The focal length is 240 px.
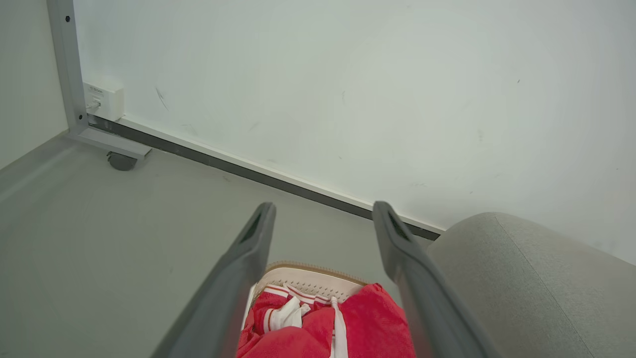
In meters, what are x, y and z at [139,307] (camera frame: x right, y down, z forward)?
(-0.338, 0.223, 0.441)

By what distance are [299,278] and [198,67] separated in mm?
583

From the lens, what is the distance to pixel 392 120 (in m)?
0.69

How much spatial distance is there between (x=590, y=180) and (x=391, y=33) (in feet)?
2.83

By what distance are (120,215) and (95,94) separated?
341 mm

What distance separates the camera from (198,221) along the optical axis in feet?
2.06

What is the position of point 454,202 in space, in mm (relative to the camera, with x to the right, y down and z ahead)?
(491, 48, 870)

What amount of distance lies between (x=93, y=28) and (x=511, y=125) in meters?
1.15

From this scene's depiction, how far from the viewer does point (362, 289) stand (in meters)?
0.48

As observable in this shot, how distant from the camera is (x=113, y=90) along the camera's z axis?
0.62 metres

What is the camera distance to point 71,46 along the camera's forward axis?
471mm

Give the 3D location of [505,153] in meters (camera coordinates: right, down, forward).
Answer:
(0.585, -0.111, 0.743)

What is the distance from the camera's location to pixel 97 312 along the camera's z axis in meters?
0.41

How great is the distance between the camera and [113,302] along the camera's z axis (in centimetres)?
43.0

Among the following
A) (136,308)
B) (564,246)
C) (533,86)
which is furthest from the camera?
(533,86)

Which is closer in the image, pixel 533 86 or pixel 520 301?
pixel 520 301

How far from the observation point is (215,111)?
689 mm

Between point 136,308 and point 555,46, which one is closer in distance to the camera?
point 136,308

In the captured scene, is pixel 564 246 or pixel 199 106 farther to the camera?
pixel 199 106

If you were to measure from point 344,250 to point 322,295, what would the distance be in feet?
0.82

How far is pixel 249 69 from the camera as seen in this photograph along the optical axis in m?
0.62

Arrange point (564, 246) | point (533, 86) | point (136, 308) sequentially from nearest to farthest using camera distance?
point (136, 308) < point (564, 246) < point (533, 86)

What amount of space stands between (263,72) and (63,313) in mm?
641
